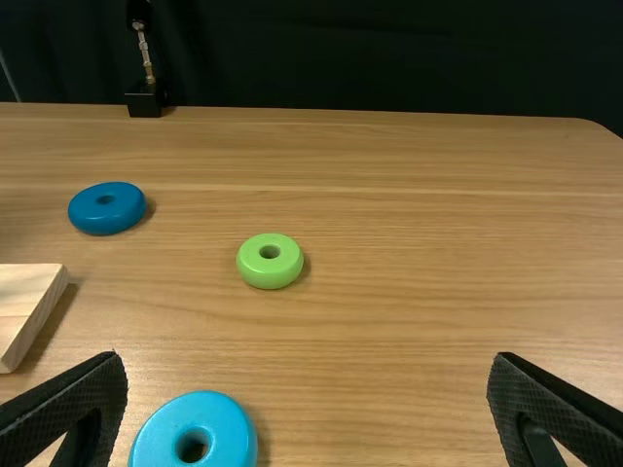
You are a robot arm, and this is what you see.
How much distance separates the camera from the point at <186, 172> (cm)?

roughly 43.0cm

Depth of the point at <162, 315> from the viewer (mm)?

roughly 275mm

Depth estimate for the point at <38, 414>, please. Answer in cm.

roughly 6.7cm

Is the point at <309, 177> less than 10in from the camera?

no

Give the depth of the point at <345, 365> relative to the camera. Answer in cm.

roughly 24.8cm

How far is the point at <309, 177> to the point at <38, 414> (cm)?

roughly 37.9cm

